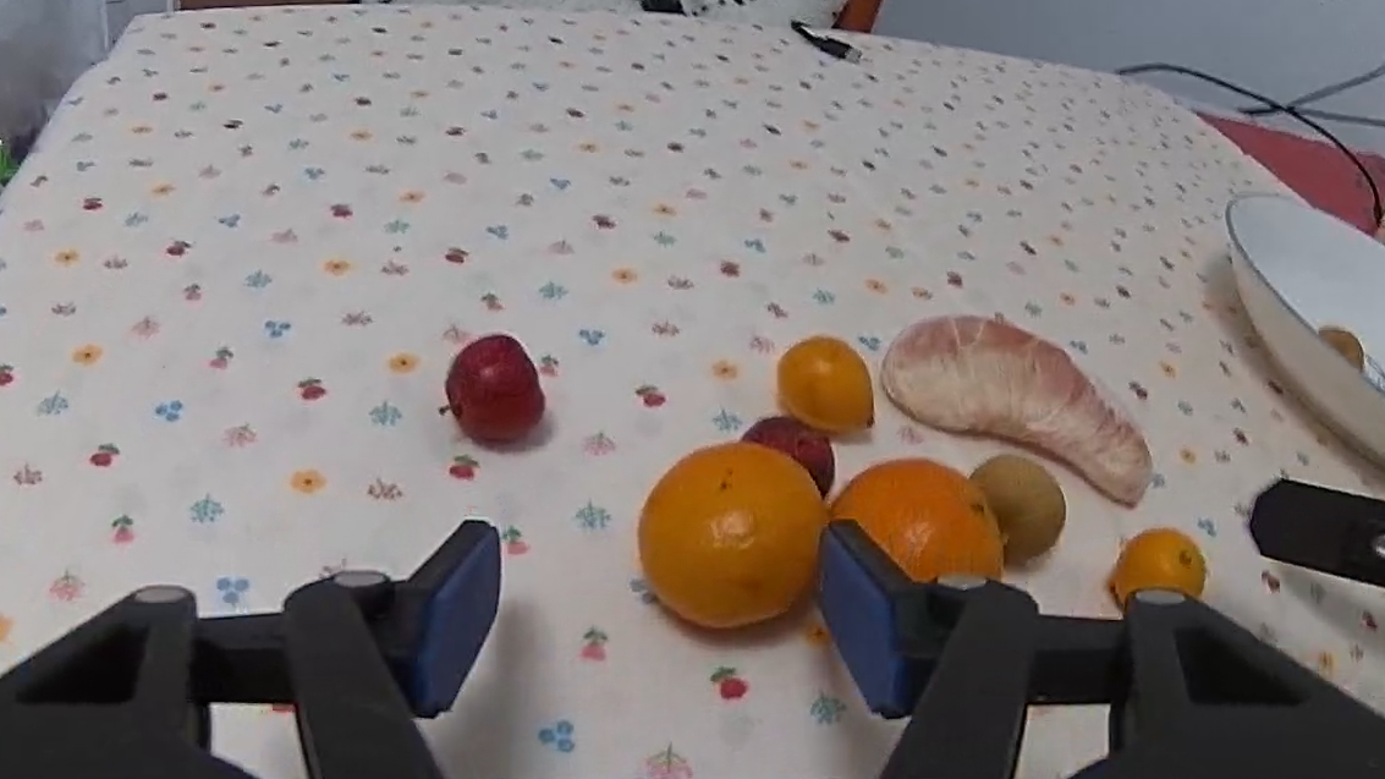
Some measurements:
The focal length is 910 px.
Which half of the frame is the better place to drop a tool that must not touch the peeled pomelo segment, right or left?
Left.
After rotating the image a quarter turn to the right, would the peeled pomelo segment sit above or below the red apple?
Below.
